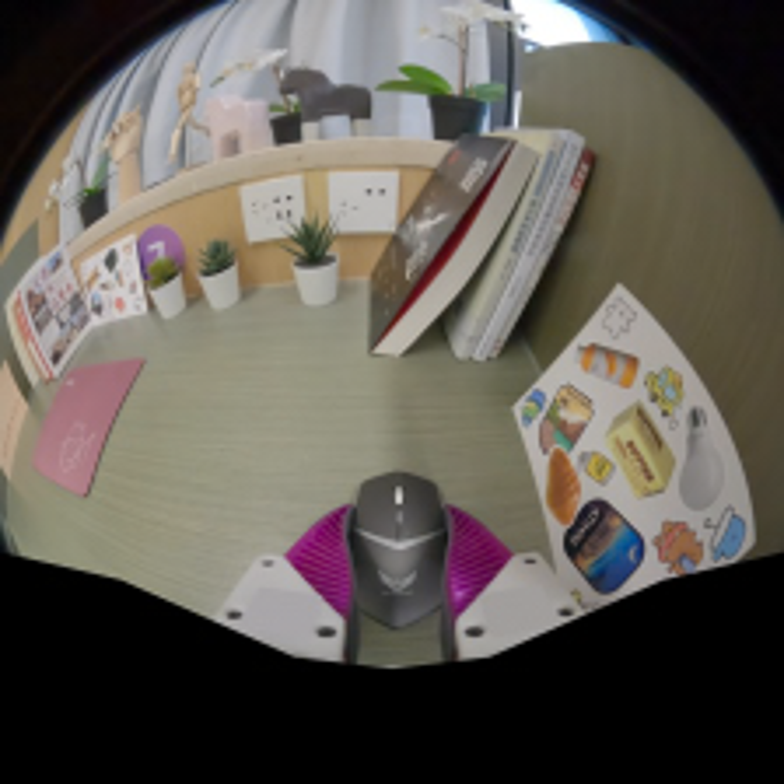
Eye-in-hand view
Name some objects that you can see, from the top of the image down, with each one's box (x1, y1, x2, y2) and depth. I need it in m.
1. book: [472, 130, 584, 360], 0.259 m
2. book: [444, 130, 564, 360], 0.279 m
3. book: [368, 133, 536, 357], 0.226 m
4. book: [490, 147, 595, 357], 0.153 m
5. white power outlet: [329, 172, 399, 234], 0.335 m
6. white power outlet: [242, 175, 304, 242], 0.327 m
7. small potted succulent: [280, 214, 340, 304], 0.336 m
8. purple round sticker: [136, 224, 186, 280], 0.330 m
9. small potted succulent: [200, 238, 242, 312], 0.342 m
10. small potted succulent: [147, 256, 186, 318], 0.336 m

